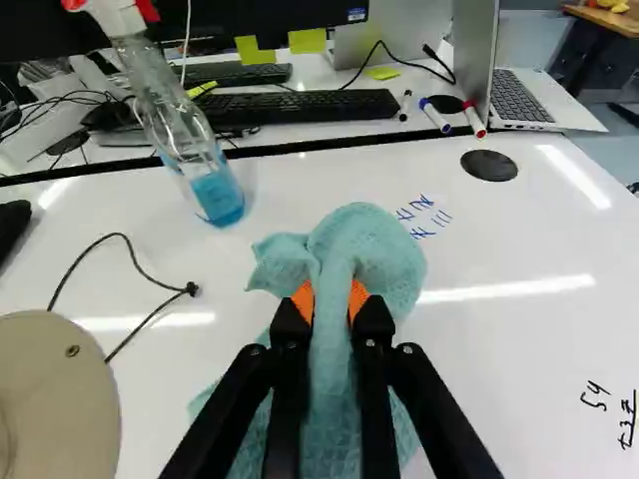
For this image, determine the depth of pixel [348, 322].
Looking through the camera, pixel [348, 322] is about 124mm away.
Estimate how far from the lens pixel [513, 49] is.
Seen from the camera, pixel [513, 49] lies at a depth of 1807mm.
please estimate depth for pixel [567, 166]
The camera sees pixel [567, 166] at a depth of 397mm.
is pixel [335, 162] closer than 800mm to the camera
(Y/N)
Y
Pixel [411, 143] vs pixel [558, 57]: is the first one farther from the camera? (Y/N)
N
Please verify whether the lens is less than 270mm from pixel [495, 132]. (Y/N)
N
